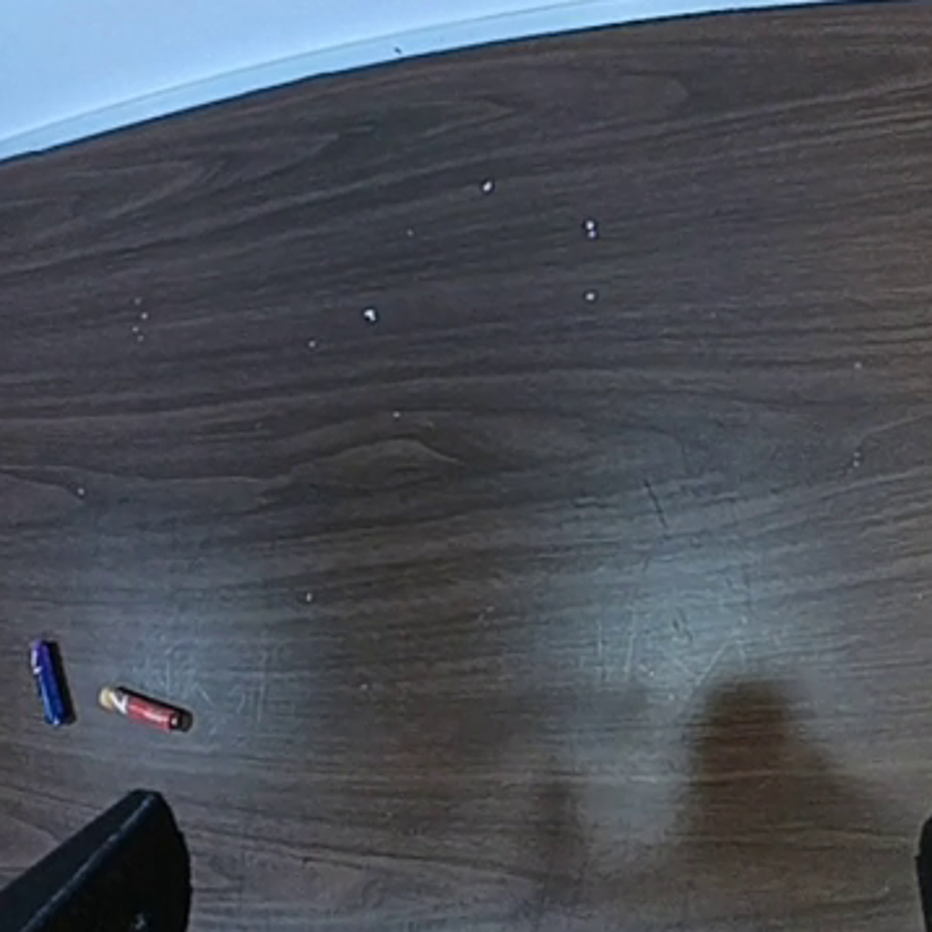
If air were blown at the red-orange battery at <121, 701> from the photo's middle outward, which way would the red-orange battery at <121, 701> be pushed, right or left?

left

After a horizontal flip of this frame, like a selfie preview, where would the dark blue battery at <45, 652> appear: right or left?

right

